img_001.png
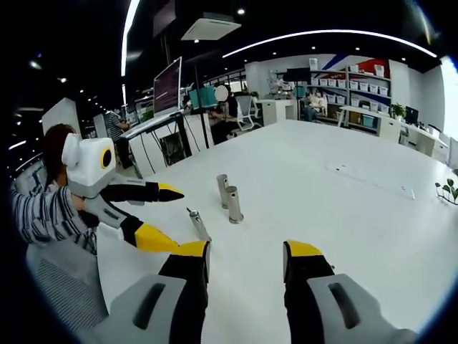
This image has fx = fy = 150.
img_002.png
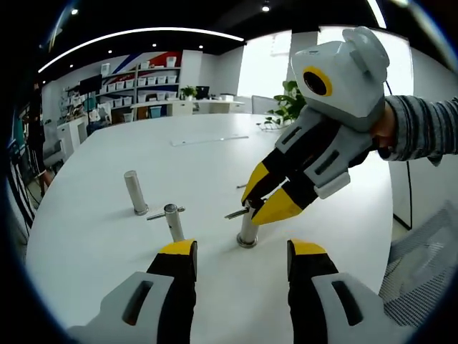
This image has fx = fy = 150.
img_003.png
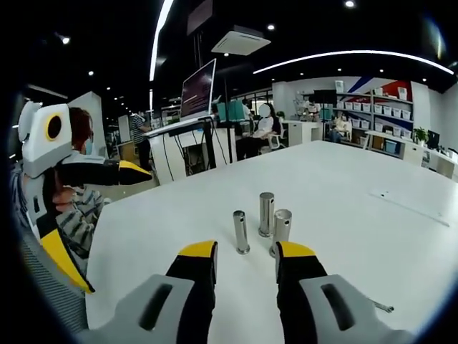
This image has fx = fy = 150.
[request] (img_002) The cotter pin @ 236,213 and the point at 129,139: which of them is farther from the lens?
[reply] the point at 129,139
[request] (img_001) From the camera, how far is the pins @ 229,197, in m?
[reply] approx. 0.227 meters
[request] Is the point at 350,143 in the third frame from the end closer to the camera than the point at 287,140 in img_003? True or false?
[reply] true
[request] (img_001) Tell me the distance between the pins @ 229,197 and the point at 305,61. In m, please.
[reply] approx. 5.955 meters
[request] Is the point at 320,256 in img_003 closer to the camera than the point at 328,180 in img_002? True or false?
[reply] false
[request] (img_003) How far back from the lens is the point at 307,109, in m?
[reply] approx. 3.910 meters
